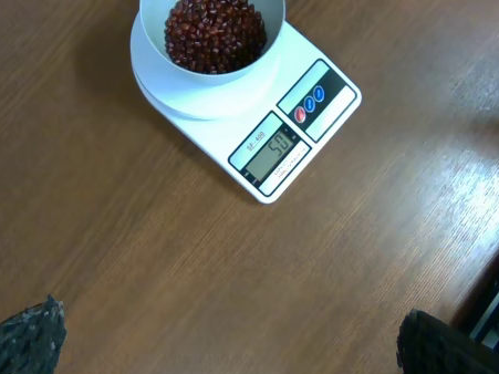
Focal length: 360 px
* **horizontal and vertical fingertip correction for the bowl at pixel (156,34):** left by 7 cm; up by 6 cm
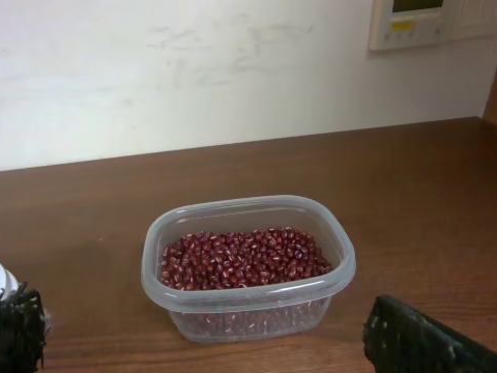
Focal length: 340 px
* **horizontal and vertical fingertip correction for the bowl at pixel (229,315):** right by 1 cm; down by 11 cm
